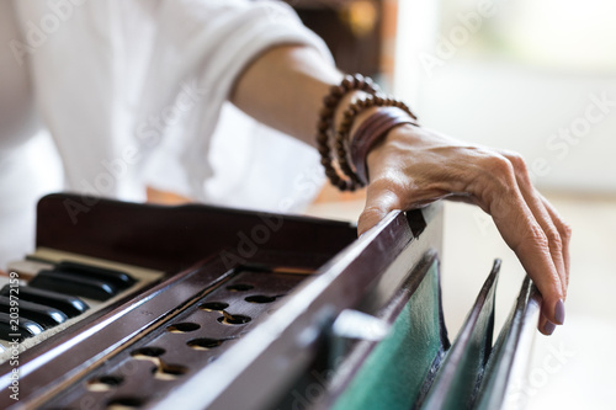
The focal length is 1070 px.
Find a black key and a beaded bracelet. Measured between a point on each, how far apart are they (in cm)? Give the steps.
Black key: pixel (73, 285), depth ≈ 67.8 cm
Beaded bracelet: pixel (329, 121), depth ≈ 80.3 cm
Offset across the image ≈ 20.1 cm
Depth offset = 80.3 − 67.8 = 12.5 cm
Total distance = √(offset across the image² + depth offset²) = √(20.1² + 12.5²) = 23.7 cm
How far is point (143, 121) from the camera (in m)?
0.968
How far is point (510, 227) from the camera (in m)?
0.661
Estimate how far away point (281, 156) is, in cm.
105.5
